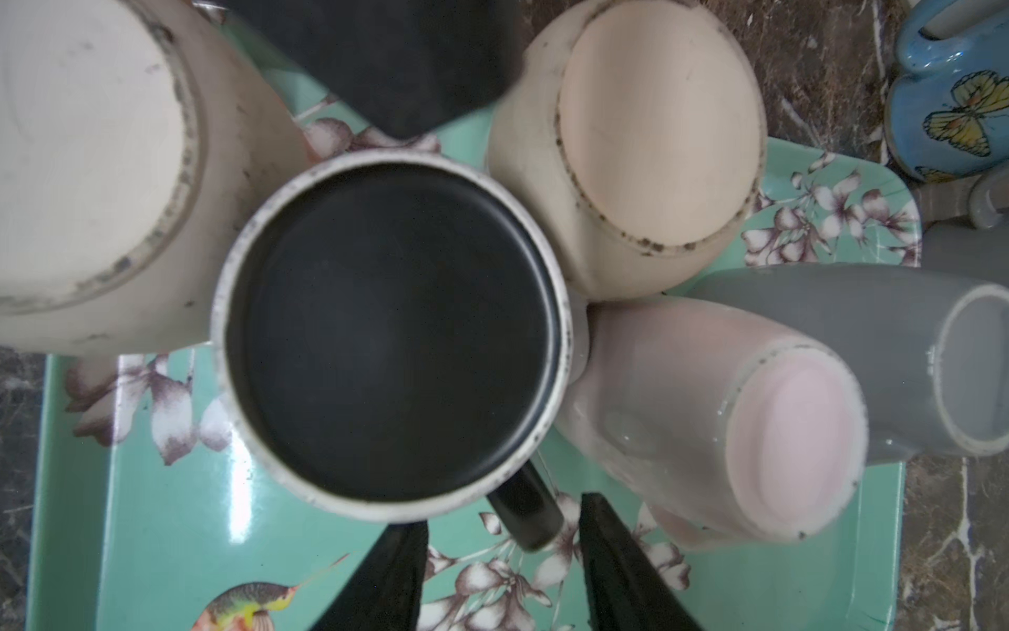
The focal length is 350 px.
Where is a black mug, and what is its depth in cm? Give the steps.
Position in the image: (390, 318)
Edges: (211, 336), (570, 355)
Apparent size = √((570 − 211)² + (355 − 336)²) = 360 px
True size ≈ 7.8 cm
Distance = focal length × true size ÷ apparent size = 350 × 7.8 ÷ 360 = 7.6 cm
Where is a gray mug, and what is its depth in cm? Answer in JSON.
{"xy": [916, 327], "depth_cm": 11.5}
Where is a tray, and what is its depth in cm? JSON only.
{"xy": [155, 533], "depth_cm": 15.2}
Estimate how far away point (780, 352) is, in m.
0.095
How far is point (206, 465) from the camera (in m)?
0.156
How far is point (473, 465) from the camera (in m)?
0.084
